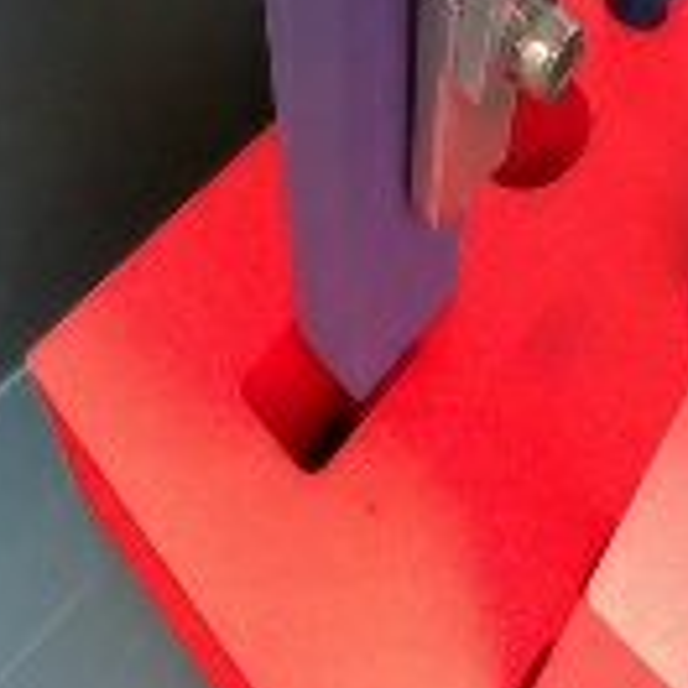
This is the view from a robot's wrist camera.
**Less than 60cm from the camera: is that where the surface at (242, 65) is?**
Yes.

